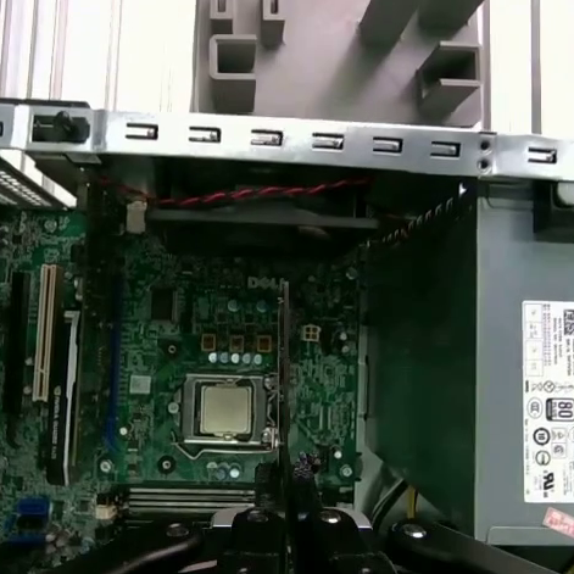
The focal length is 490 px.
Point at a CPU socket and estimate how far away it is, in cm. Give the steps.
Location: (224, 406)
Endpoints: (183, 410), (267, 410)
Span in pixels = 267 - 183 = 84 px
Physical span ≈ 5.5 cm
Depth = focal length · physical span / span in pixels = 490 · 5.5 / 84 = 32.1 cm
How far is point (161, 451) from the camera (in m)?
0.316
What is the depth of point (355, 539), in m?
0.102
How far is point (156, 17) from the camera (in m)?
0.348
